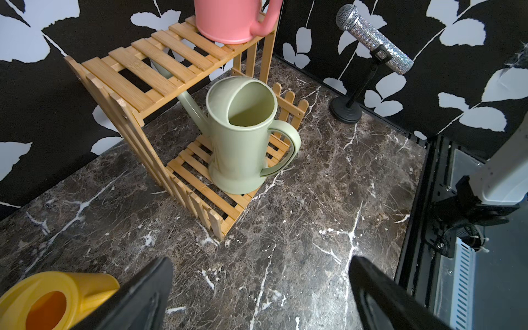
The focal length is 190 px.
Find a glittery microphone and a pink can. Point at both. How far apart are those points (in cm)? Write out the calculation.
Glittery microphone: at (351, 22), depth ≈ 45.2 cm
Pink can: at (228, 23), depth ≈ 24.8 cm
Difference in the image plane ≈ 30.2 cm
Depth difference = 45.2 - 24.8 = 20.4 cm
Distance = √(difference in the image plane² + depth difference²) = √(30.2² + 20.4²) = 36.4 cm
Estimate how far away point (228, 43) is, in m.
0.27
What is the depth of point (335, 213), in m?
0.46
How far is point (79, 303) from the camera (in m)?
0.24
